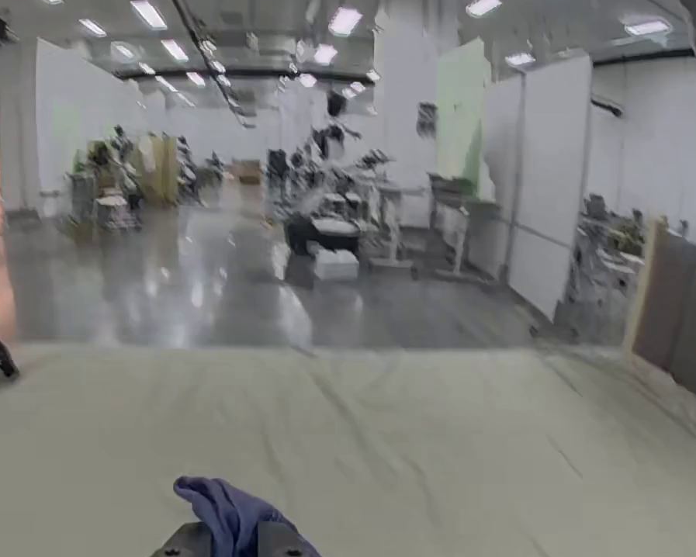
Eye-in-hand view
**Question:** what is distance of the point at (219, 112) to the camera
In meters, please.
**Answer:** About 6.54 m

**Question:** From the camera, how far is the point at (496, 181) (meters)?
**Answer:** About 3.77 m

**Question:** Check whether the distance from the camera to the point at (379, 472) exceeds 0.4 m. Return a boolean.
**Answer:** True

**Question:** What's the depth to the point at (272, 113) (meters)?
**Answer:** About 6.68 m

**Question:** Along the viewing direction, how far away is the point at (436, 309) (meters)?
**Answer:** About 3.02 m

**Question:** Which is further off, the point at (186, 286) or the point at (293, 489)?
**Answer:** The point at (186, 286)

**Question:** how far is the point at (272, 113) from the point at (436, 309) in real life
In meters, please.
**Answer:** About 4.93 m

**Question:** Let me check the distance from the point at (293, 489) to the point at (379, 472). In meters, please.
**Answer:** About 0.13 m

